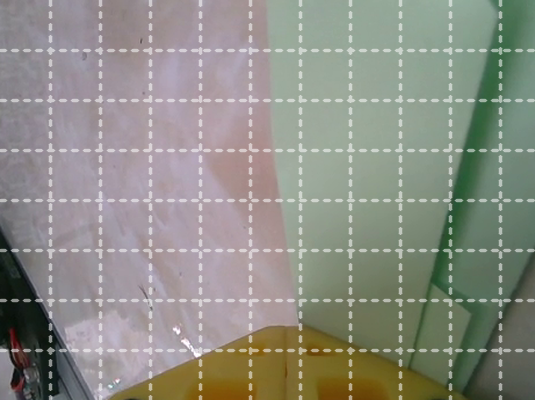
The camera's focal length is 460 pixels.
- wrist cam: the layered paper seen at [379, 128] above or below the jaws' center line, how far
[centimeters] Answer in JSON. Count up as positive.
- {"up_cm": 5.0}
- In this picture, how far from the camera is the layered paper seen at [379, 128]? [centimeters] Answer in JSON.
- {"answer_cm": 6.8}
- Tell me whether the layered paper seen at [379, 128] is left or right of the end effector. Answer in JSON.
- {"answer": "right"}
